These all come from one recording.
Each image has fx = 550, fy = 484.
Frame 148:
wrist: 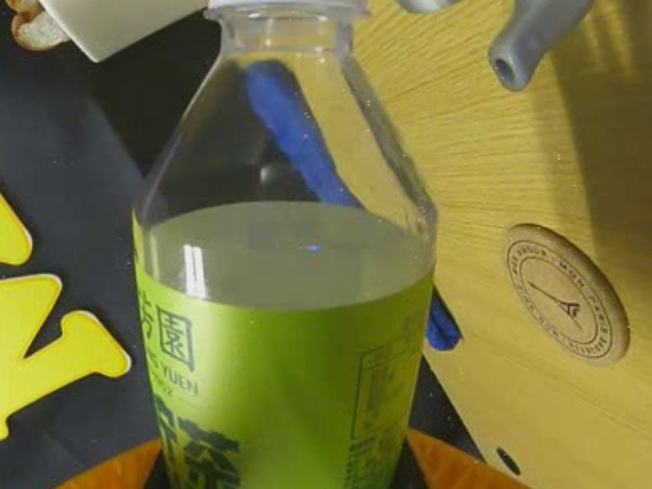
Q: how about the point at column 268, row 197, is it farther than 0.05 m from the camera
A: yes
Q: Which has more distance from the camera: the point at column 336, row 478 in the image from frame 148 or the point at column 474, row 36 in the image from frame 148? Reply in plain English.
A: My answer is the point at column 474, row 36 in the image from frame 148.
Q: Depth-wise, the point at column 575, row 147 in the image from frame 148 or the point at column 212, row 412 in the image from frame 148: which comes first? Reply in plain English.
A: Should be the point at column 212, row 412 in the image from frame 148.
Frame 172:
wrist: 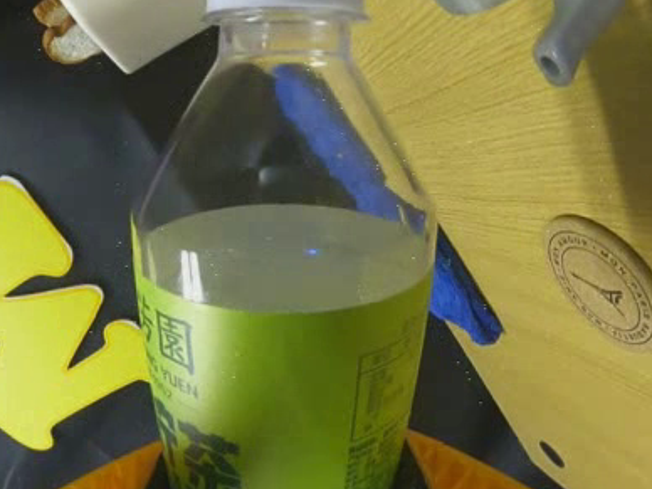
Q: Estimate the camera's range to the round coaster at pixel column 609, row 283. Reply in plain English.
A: About 0.337 m from the camera.
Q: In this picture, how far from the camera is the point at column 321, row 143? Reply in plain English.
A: Approximately 0.089 m.
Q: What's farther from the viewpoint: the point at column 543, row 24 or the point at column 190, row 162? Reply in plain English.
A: The point at column 543, row 24, I'd say.
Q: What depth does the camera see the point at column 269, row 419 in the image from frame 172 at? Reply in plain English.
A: 0.087 m, roughly.
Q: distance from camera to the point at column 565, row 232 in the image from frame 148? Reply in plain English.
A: It's 0.302 m away.
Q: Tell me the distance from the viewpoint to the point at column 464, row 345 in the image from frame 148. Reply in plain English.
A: The depth is 0.614 m.
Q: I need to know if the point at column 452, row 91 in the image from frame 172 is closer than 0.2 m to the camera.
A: no
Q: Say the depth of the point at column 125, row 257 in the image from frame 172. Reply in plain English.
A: Around 0.533 m.
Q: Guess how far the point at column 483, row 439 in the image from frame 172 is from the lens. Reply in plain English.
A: Maybe 0.700 m.
